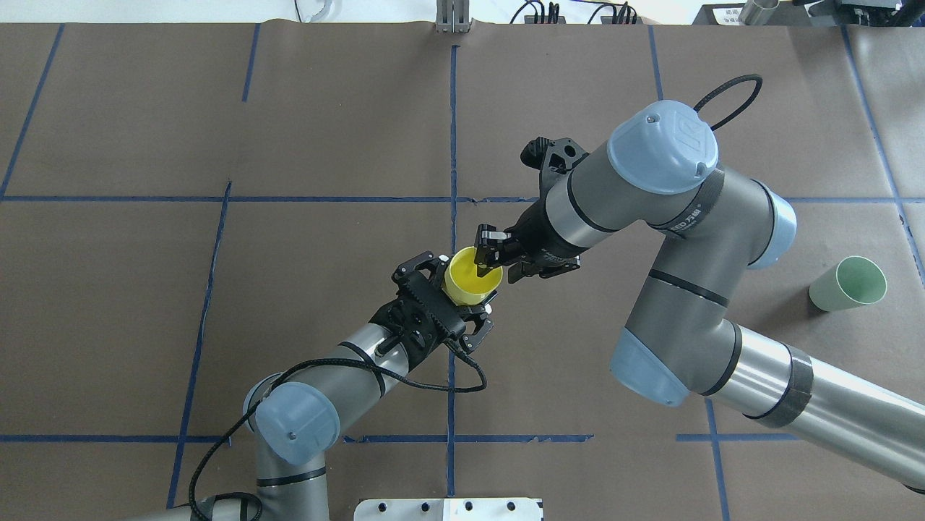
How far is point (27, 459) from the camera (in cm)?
73.5
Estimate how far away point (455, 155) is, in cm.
92.9
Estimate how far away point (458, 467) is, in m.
0.741
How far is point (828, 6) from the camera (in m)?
1.184
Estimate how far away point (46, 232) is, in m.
0.863
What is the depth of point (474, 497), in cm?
72.0
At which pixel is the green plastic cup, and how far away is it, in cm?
(854, 281), 81.1 cm
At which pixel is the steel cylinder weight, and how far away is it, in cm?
(754, 12), 107.6 cm
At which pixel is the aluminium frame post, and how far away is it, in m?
(452, 16), 0.992 m
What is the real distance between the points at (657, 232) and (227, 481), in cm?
78.8
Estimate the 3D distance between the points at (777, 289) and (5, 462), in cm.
122.1
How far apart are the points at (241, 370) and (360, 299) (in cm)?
21.0
